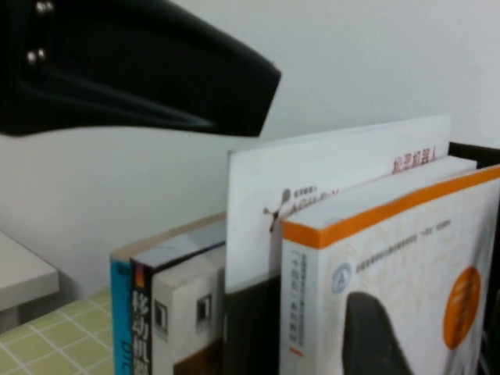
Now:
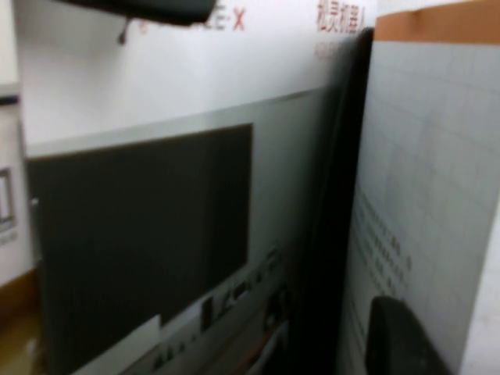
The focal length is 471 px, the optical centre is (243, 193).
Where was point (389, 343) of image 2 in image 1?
on the gripper
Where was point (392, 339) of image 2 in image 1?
on the gripper
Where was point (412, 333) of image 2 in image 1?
on the gripper
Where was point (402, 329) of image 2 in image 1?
on the gripper
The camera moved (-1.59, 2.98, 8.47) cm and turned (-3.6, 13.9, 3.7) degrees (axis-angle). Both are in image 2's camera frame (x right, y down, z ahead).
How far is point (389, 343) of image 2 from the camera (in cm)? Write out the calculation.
Same point in image 1: it moves with the camera, so can't triangulate
Depth by eye ≈ 8.5 cm
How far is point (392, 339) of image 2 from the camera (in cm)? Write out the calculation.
Same point in image 1: it moves with the camera, so can't triangulate
Depth by eye ≈ 8.7 cm
